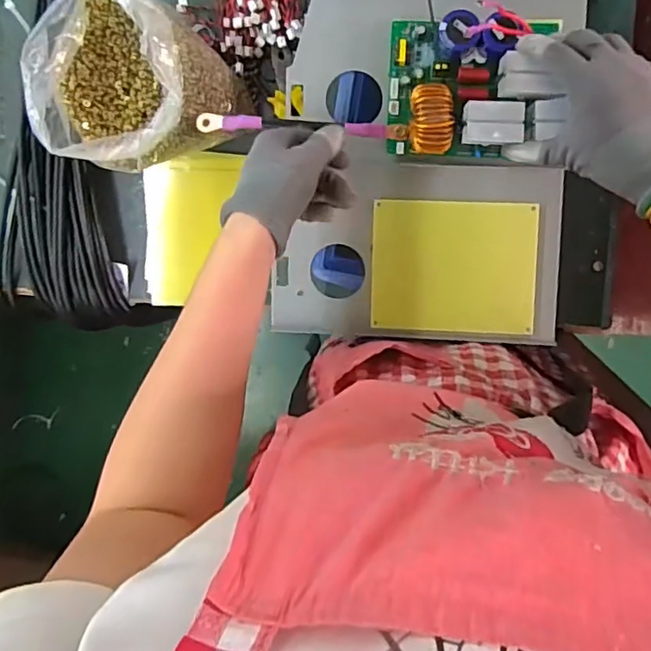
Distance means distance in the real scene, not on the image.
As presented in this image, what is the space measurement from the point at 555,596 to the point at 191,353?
262 millimetres

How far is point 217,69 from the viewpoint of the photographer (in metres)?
0.543

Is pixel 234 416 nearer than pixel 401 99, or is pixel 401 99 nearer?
pixel 234 416

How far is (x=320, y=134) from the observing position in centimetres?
42.9

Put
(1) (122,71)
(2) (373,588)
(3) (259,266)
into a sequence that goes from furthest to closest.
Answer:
(1) (122,71) → (3) (259,266) → (2) (373,588)

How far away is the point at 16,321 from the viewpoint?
56.67 inches

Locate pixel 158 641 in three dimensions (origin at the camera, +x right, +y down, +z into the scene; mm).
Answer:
(-57, 104, 223)

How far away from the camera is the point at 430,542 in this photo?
0.808 feet

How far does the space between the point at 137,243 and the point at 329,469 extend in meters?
0.459

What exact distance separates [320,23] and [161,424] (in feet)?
1.224

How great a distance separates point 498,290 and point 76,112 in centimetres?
43.6

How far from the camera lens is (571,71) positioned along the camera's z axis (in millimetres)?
384

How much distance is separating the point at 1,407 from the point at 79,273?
3.263 ft

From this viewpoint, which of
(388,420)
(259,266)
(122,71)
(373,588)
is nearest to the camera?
(373,588)

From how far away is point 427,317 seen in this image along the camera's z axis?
0.551 metres

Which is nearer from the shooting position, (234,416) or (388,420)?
(388,420)

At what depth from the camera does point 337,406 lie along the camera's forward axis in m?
0.370

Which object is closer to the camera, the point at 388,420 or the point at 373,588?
the point at 373,588

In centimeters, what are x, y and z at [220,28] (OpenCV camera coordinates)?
(-11.5, -32.4, 57.4)

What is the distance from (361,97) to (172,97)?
17.6 cm

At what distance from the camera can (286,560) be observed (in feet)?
0.804

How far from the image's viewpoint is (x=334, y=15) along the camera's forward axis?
1.614 feet

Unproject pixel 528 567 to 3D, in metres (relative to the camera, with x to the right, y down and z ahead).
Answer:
(0.077, 0.088, 0.235)
